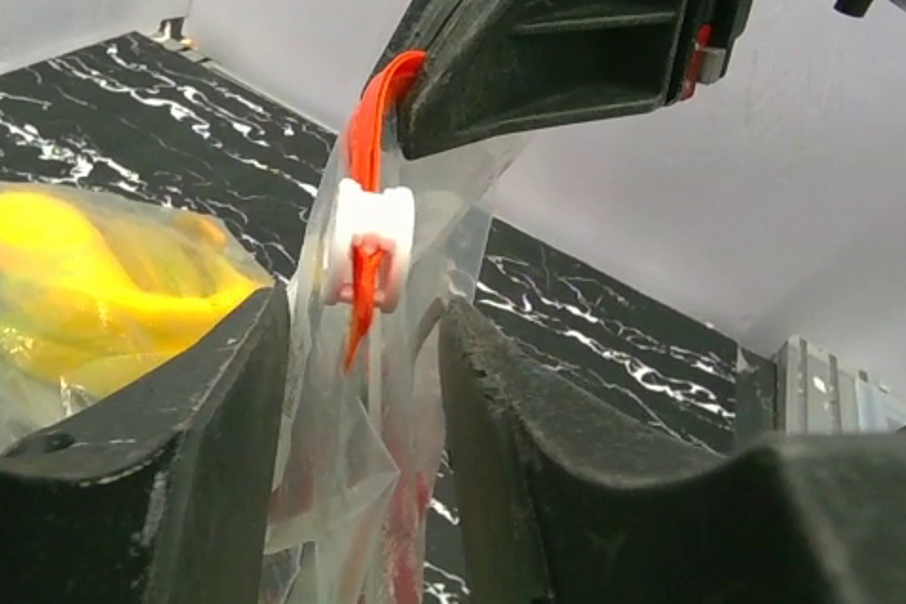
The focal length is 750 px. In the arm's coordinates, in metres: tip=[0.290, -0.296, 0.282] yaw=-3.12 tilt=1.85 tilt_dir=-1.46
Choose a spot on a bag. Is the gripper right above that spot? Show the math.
Bag: pixel (363, 424)
Spot straight below the gripper: (357, 316)
Gap right in the image ≈ 0.008 m
Gap up in the image ≈ -0.006 m
Image right, in the arm's axes = (cos(yaw), sin(yaw)) = (cos(-3.12), sin(-3.12)) = (-1.000, -0.022)
Image up, in the arm's axes = (-sin(yaw), cos(yaw)) = (0.022, -1.000)
Move = gap right · image right + gap up · image up = 0.008 · (-1.000, -0.022) + (-0.006) · (0.022, -1.000) = (-0.008, 0.006) m
Goal = tip + move = (0.290, -0.296) + (-0.008, 0.006) = (0.282, -0.290) m
Distance to move = √((-0.008)² + 0.006²) = 0.010 m
Lined up (within 0.02 m)? 0.010 < 0.02, so yes
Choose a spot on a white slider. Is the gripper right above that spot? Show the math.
White slider: pixel (378, 219)
Spot straight below the gripper: (357, 316)
Gap right in the image ≈ -0.004 m
Gap up in the image ≈ -0.004 m
Image right, in the arm's axes = (cos(yaw), sin(yaw)) = (cos(-3.12), sin(-3.12)) = (-1.000, -0.022)
Image up, in the arm's axes = (-sin(yaw), cos(yaw)) = (0.022, -1.000)
Move = gap right · image right + gap up · image up = -0.004 · (-1.000, -0.022) + (-0.004) · (0.022, -1.000) = (0.004, 0.004) m
Goal = tip + move = (0.290, -0.296) + (0.004, 0.004) = (0.294, -0.292) m
Distance to move = √(0.004² + 0.004²) = 0.006 m
Lined up (within 0.02 m)? 0.006 < 0.02, so yes
